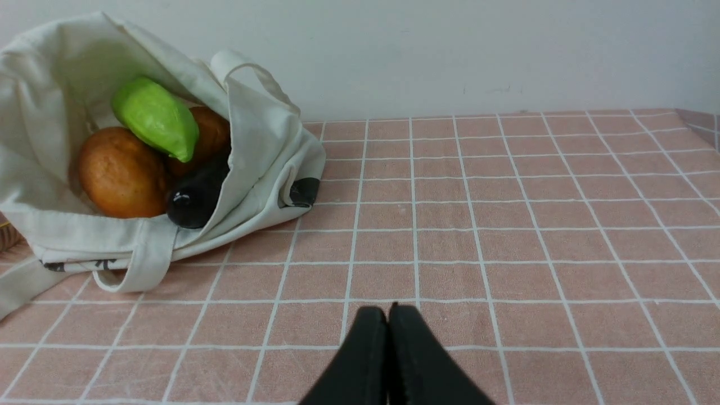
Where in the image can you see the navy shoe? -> navy shoe not visible
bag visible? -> yep
